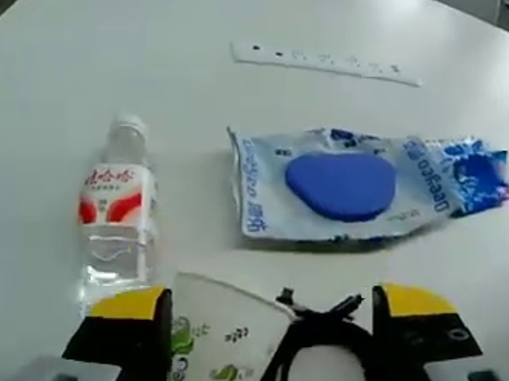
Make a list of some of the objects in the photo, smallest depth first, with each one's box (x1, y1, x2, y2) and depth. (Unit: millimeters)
- clear plastic water bottle: [78, 114, 157, 312]; 186 mm
- white power strip: [231, 41, 421, 86]; 434 mm

